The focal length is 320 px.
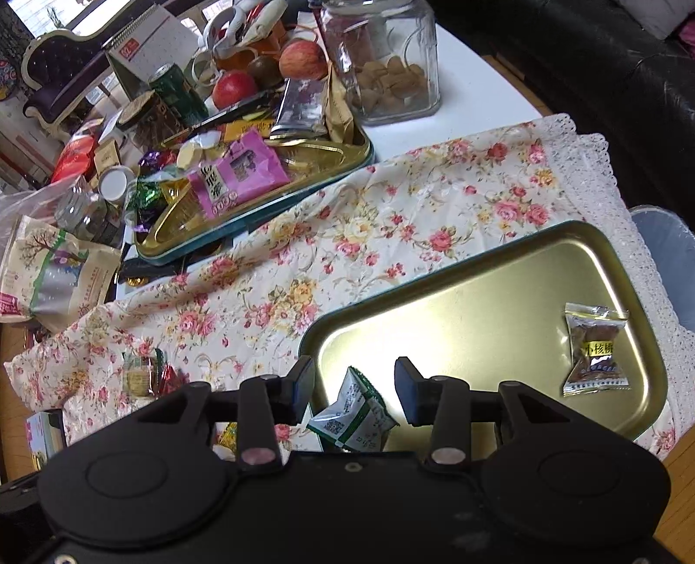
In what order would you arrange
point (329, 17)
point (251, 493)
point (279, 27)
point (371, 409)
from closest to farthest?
point (251, 493) < point (371, 409) < point (329, 17) < point (279, 27)

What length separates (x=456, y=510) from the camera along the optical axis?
42mm

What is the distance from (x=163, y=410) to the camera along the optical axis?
0.071m

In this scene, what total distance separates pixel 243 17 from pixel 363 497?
0.743 metres

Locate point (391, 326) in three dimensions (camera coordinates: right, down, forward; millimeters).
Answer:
(31, 37, 286)

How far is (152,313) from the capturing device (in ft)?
1.117

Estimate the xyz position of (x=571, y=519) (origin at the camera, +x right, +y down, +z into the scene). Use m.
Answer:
(0.035, 0.038, 0.033)

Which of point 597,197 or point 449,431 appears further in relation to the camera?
point 597,197

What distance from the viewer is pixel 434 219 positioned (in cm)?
31.8

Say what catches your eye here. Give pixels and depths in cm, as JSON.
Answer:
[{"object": "gold tray", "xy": [499, 295], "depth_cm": 27.3}]

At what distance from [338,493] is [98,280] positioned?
0.467m

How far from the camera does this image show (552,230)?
0.260m

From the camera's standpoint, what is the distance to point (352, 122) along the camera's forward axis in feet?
1.052

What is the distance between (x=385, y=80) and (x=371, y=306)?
0.873 feet

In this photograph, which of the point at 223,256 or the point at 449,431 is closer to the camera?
the point at 449,431

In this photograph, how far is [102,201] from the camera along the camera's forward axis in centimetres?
37.7

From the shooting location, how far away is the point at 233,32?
450 mm

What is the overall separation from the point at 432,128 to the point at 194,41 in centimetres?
57.5
